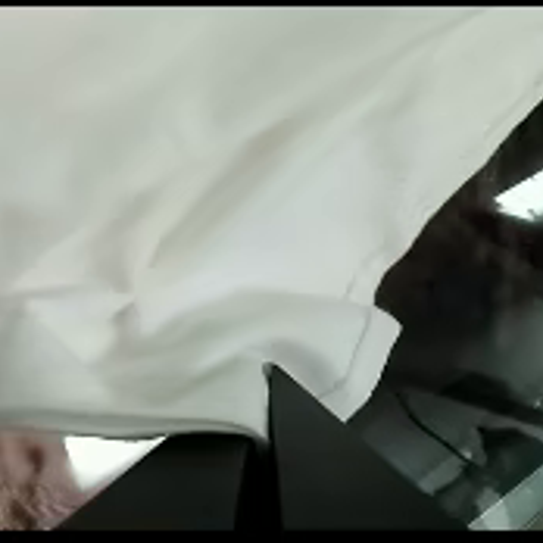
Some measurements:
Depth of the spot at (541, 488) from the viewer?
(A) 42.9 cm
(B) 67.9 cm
(A)
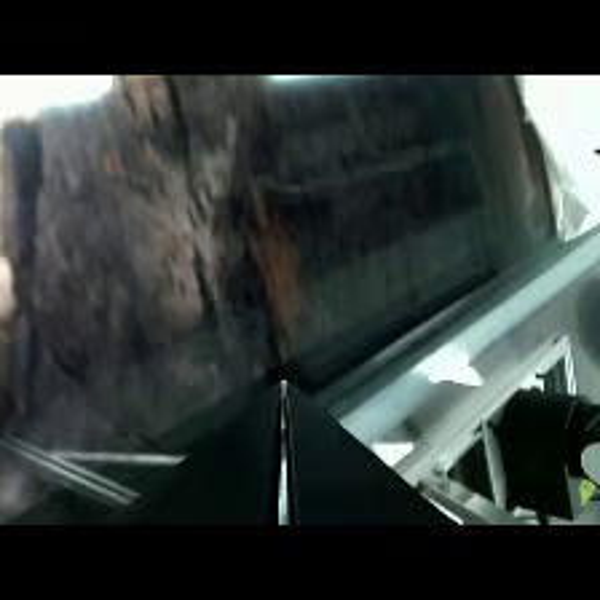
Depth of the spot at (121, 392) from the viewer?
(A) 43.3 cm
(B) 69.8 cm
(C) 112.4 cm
(A)
